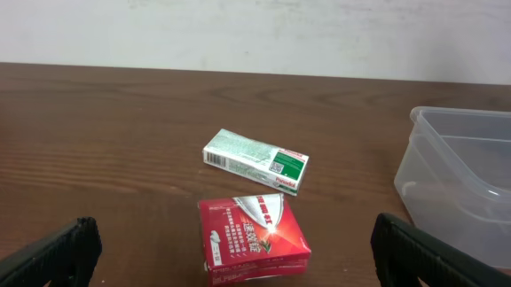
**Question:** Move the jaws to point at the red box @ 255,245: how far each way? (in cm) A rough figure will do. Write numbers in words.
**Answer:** right by two centimetres, down by twelve centimetres

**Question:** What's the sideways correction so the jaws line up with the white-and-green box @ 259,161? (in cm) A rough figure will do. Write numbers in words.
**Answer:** right by four centimetres

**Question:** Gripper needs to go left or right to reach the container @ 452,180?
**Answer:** right

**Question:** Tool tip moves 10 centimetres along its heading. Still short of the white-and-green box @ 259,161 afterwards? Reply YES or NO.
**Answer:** YES

